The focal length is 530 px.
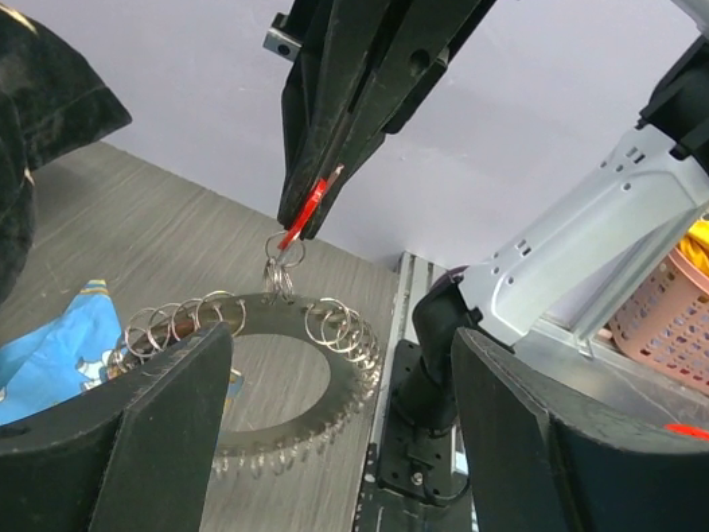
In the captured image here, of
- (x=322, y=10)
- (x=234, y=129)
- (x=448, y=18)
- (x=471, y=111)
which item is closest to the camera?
(x=448, y=18)

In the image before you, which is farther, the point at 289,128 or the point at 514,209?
the point at 514,209

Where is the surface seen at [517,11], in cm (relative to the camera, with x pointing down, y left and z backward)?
(-30.0, -19.2, -62.6)

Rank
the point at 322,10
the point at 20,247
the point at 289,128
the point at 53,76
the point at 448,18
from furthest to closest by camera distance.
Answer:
the point at 53,76
the point at 20,247
the point at 289,128
the point at 322,10
the point at 448,18

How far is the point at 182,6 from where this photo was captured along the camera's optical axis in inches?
26.53

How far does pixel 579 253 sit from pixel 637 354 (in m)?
0.494

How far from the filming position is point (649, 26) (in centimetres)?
61.7

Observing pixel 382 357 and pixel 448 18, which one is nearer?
pixel 448 18

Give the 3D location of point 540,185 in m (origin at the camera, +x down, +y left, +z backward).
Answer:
(-0.112, -0.257, -0.734)

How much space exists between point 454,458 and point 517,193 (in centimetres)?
39.5

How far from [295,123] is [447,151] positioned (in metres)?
0.517

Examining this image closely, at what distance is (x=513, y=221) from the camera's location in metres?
0.769

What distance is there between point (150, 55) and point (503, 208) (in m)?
0.533

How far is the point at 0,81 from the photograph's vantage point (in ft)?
1.355

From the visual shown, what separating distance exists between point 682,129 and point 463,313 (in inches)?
8.21

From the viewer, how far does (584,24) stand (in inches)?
24.57

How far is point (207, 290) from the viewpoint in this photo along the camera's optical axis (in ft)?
1.882

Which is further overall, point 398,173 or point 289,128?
point 398,173

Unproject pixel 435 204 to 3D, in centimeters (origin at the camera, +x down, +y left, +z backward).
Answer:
(-8.9, -11.7, -76.8)

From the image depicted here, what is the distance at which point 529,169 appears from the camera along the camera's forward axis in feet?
2.376

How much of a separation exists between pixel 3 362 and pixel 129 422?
400mm

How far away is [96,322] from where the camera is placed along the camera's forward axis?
1.509ft

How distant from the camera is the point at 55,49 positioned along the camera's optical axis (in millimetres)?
481
